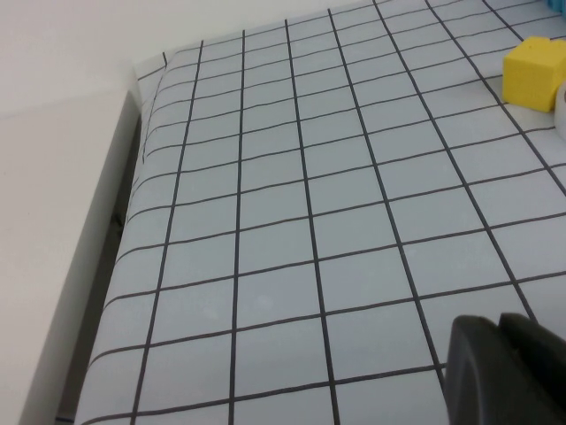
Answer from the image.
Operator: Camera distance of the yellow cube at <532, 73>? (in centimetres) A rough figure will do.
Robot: 35 centimetres
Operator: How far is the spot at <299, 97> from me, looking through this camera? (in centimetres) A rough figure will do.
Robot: 45 centimetres
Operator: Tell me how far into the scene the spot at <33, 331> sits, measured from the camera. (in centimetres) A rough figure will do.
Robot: 36 centimetres
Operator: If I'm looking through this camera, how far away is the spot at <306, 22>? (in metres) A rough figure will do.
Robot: 0.58 metres
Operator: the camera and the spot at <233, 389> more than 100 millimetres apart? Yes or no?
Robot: yes
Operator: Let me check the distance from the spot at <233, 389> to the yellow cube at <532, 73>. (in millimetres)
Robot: 273 millimetres
